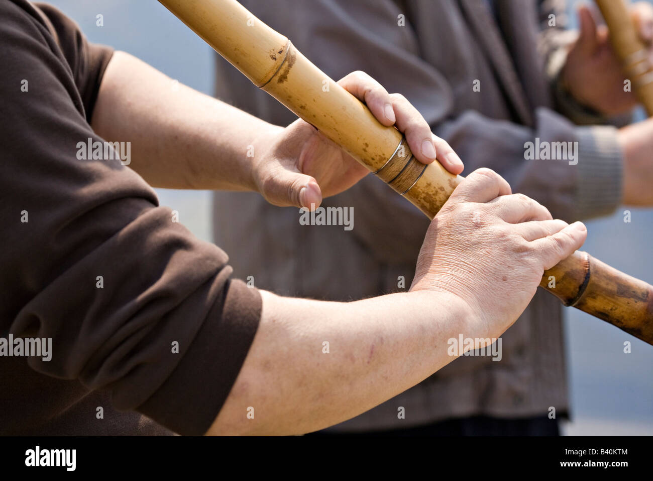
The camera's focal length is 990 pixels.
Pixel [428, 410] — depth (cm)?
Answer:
The depth is 95.2 cm.
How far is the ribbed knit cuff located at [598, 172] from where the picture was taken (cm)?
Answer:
About 98.3 cm from the camera.
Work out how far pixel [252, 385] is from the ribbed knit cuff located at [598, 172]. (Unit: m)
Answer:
The distance is about 0.566 m.
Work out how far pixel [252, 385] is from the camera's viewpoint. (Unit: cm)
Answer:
It's about 53.2 cm away.
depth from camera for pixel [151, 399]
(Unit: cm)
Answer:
52.7 cm.
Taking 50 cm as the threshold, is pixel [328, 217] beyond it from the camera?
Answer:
Yes.
